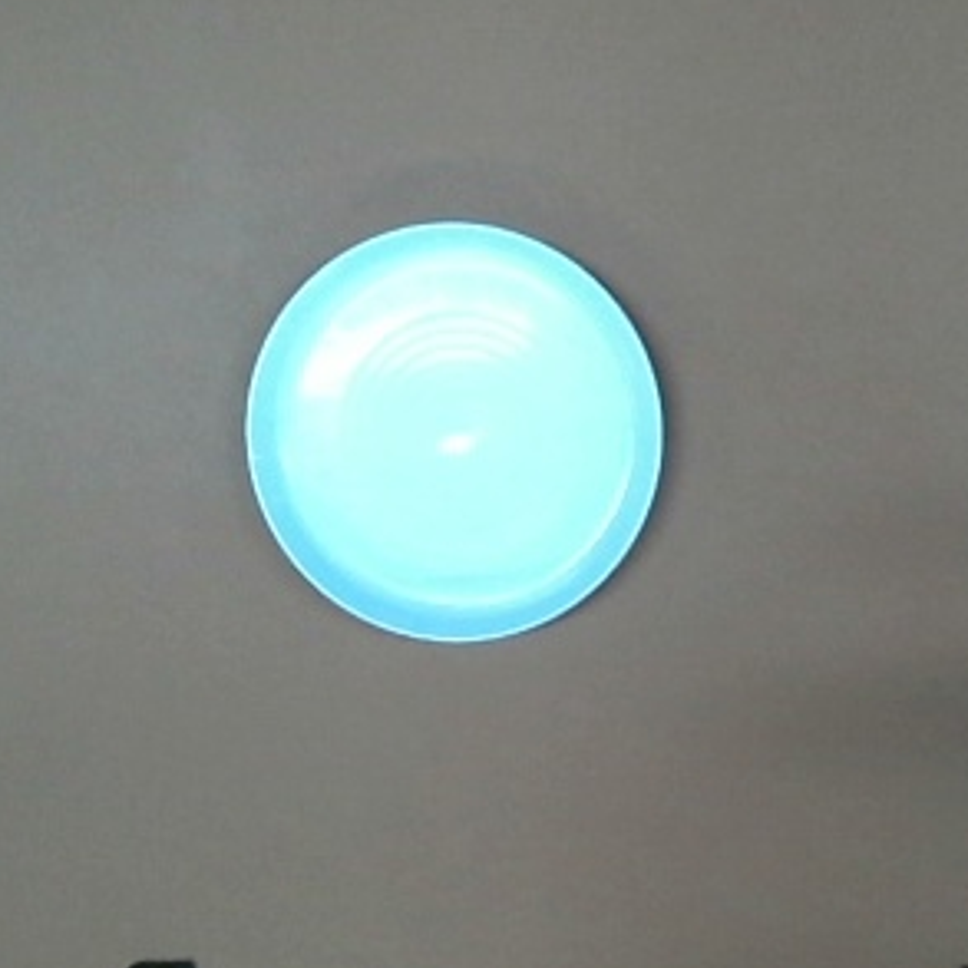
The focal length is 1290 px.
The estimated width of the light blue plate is 18.6 cm.
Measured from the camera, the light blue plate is 57.9 cm away.
